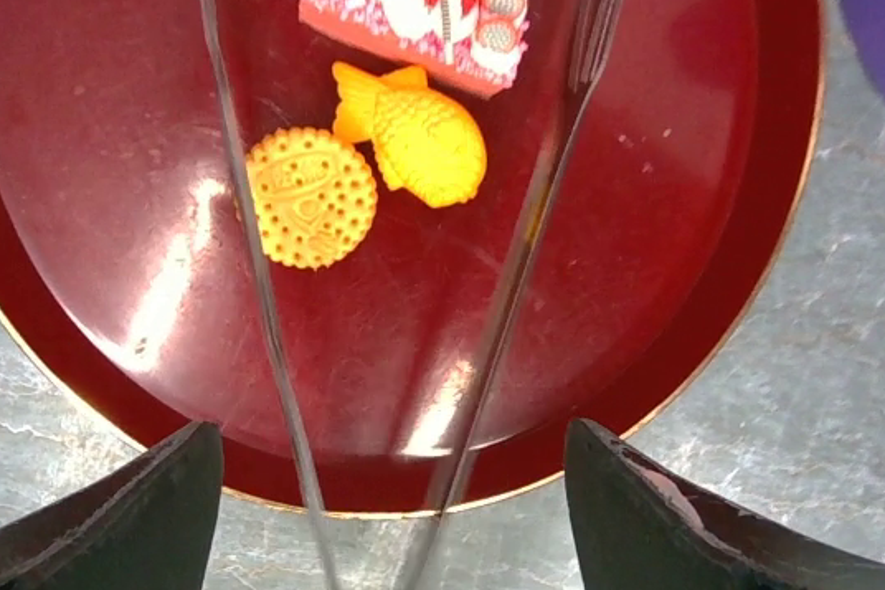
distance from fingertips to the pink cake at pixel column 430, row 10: 13.7 cm.
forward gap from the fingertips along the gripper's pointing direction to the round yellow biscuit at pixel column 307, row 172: 11.7 cm.
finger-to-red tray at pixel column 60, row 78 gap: 17.9 cm.
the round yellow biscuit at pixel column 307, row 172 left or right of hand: Left.
